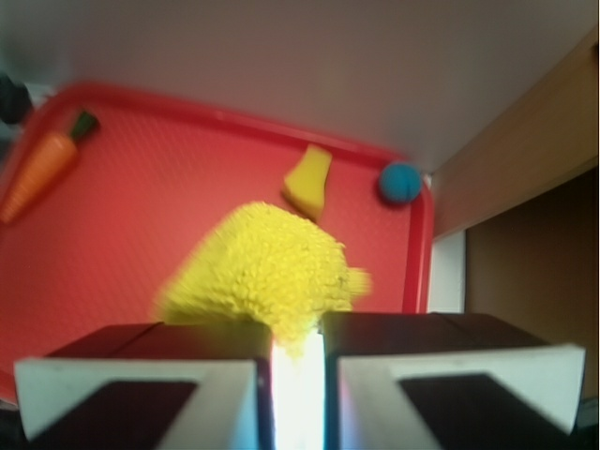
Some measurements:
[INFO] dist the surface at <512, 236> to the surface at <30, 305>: 0.429 metres
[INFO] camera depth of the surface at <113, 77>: 0.318 metres
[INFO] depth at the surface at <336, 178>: 0.327 metres
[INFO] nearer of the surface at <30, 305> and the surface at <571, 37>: the surface at <571, 37>
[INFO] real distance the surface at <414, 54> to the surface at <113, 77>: 0.298 metres
